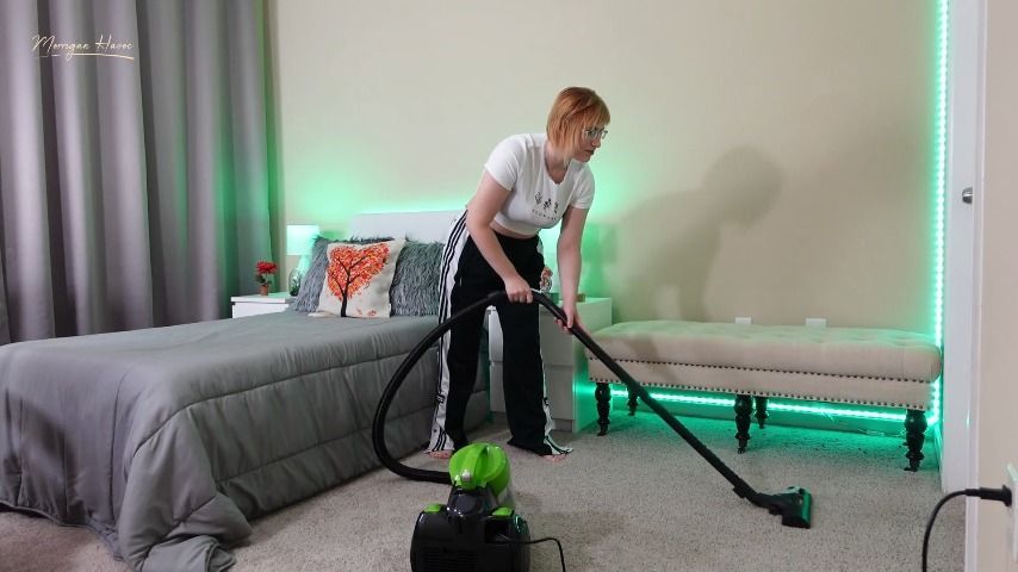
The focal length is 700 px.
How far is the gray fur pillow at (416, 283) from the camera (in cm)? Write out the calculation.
Edge pixels: (419, 241), (413, 316)
Actual span ≈ 32.6 cm
Span in the image = √((419 − 413)² + (316 − 241)²) = 75 px
Distance from the camera = focal length × actual span ÷ span in the image = 700 × 32.6 ÷ 75 = 304.3 cm
